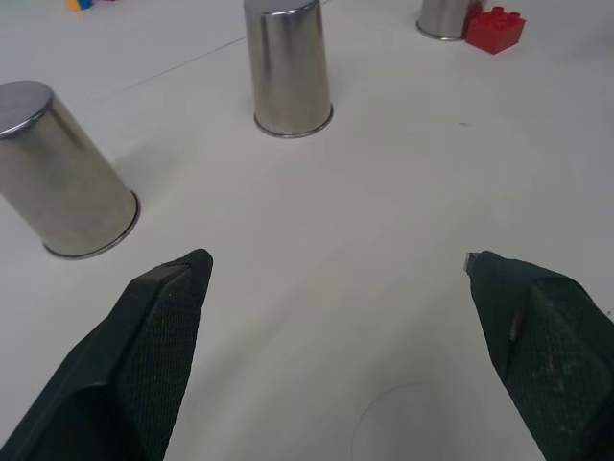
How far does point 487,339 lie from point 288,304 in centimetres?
11.0

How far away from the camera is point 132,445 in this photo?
0.06m

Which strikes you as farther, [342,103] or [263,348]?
[342,103]

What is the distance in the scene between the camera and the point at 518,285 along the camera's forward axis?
0.248 feet

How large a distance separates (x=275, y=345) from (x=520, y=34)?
0.32 metres

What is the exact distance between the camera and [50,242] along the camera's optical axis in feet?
0.70

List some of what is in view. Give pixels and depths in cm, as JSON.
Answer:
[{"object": "cups", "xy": [288, 67], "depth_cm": 23.7}]

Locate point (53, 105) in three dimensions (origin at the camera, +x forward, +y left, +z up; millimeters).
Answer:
(178, 121, 61)

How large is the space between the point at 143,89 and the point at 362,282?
26.0cm

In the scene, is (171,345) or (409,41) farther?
(409,41)

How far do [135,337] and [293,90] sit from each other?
0.22 meters

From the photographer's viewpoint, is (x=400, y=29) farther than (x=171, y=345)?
Yes

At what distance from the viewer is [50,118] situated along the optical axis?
176 millimetres

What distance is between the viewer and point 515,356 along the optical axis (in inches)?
3.03

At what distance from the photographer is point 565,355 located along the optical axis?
0.207 feet

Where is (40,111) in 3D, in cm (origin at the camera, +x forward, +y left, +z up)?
(17.3, 12.4, 5.6)

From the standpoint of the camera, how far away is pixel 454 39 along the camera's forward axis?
1.080 ft

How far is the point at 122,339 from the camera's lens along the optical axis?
2.42 inches
